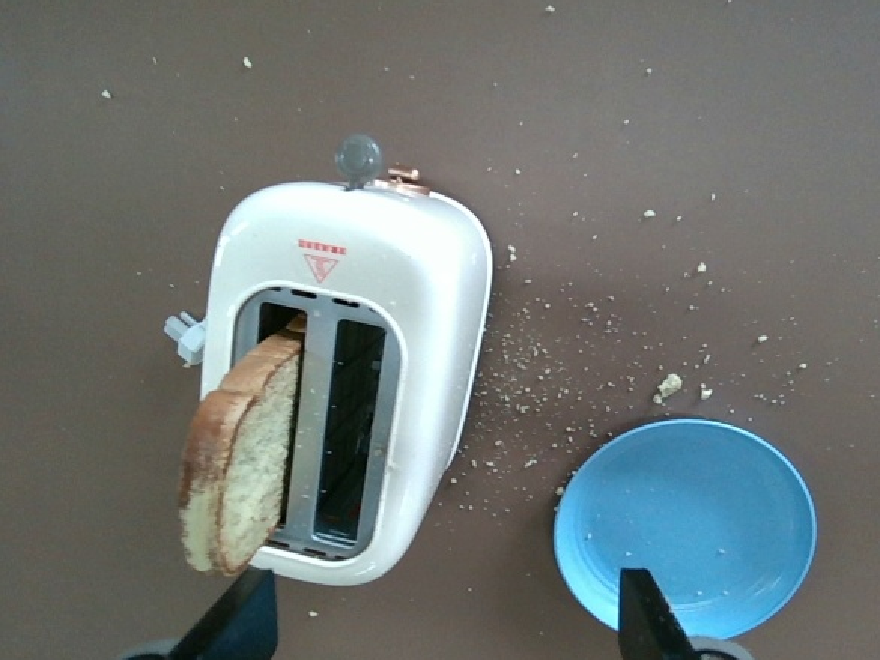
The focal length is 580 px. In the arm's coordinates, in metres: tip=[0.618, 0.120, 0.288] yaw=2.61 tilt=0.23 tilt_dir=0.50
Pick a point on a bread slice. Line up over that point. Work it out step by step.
Bread slice: at (238, 438)
Going straight down, the gripper lands at: (518, 333)
Offset right in the picture ~ -0.104 m
Offset up in the picture ~ 0.006 m (measured in the arm's xy plane; from this camera angle, the point appears below the landing spot)
Picture right, in the arm's axes = (cos(yaw), sin(yaw)) = (cos(2.61), sin(2.61)) = (-0.862, 0.507)
Picture up, in the arm's axes = (-sin(yaw), cos(yaw)) = (-0.507, -0.862)
Move = offset right * picture right + offset up * picture up = -0.104 * (-0.862, 0.507) + 0.006 * (-0.507, -0.862) = (0.087, -0.058) m
New position = tip + move = (0.618, 0.120) + (0.087, -0.058) = (0.705, 0.062) m
Length of the move = sqrt(0.087**2 + (-0.058)**2) = 0.105 m
Lined up already (within 0.02 m)? 0.105 >= 0.02, so no
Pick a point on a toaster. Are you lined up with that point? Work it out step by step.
Toaster: at (382, 263)
Going straight down, the gripper lands at: (518, 333)
Offset right in the picture ~ -0.053 m
Offset up in the picture ~ 0.073 m
Picture right, in the arm's axes = (cos(yaw), sin(yaw)) = (cos(2.61), sin(2.61)) = (-0.862, 0.507)
Picture up, in the arm's axes = (-sin(yaw), cos(yaw)) = (-0.507, -0.862)
Move = offset right * picture right + offset up * picture up = -0.053 * (-0.862, 0.507) + 0.073 * (-0.507, -0.862) = (0.009, -0.090) m
New position = tip + move = (0.618, 0.120) + (0.009, -0.090) = (0.627, 0.030) m
Length of the move = sqrt(0.009**2 + (-0.090)**2) = 0.090 m
Lined up (within 0.02 m)? 0.090 >= 0.02, so no
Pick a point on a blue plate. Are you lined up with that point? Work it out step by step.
Blue plate: at (694, 501)
Going straight down, the gripper lands at: (518, 333)
Offset right in the picture ~ 0.139 m
Offset up in the picture ~ -0.133 m
Picture right, in the arm's axes = (cos(yaw), sin(yaw)) = (cos(2.61), sin(2.61)) = (-0.862, 0.507)
Picture up, in the arm's axes = (-sin(yaw), cos(yaw)) = (-0.507, -0.862)
Move = offset right * picture right + offset up * picture up = 0.139 * (-0.862, 0.507) + (-0.133) * (-0.507, -0.862) = (-0.052, 0.185) m
New position = tip + move = (0.618, 0.120) + (-0.052, 0.185) = (0.566, 0.305) m
Length of the move = sqrt((-0.052)**2 + 0.185**2) = 0.192 m
Lined up (within 0.02 m)? 0.192 >= 0.02, so no
